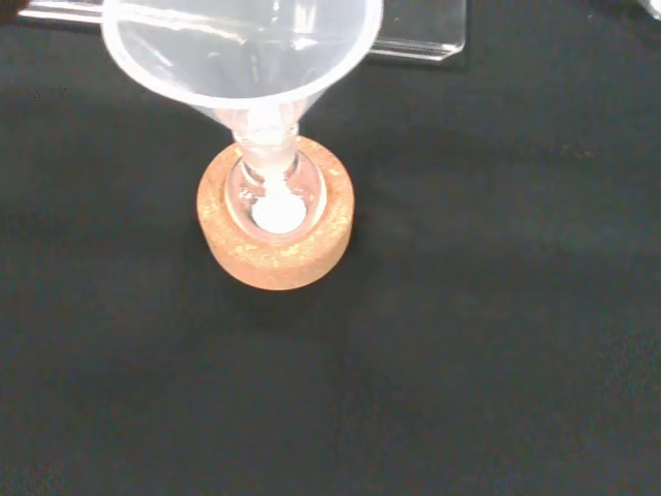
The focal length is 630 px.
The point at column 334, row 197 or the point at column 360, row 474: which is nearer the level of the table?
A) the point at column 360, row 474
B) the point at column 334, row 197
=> A) the point at column 360, row 474
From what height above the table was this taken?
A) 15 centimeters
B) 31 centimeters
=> B) 31 centimeters
